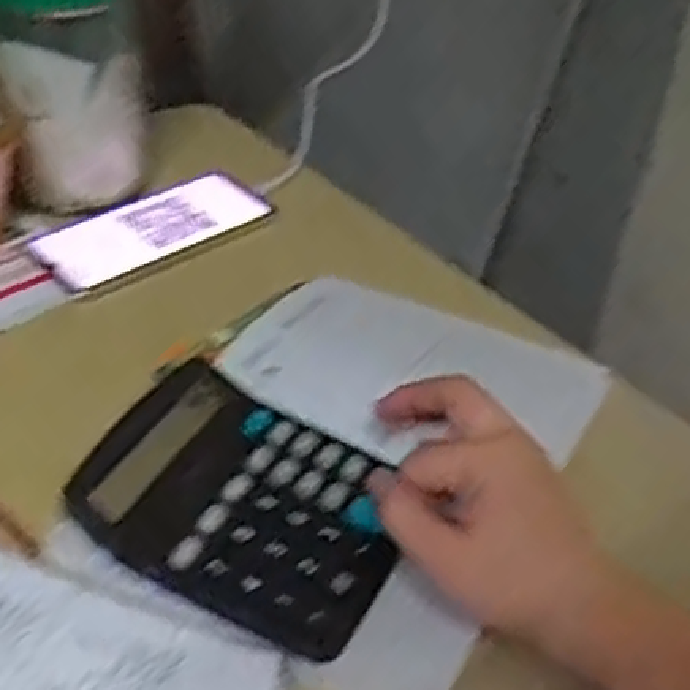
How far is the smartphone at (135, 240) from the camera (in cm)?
66.0
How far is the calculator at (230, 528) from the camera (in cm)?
45.8
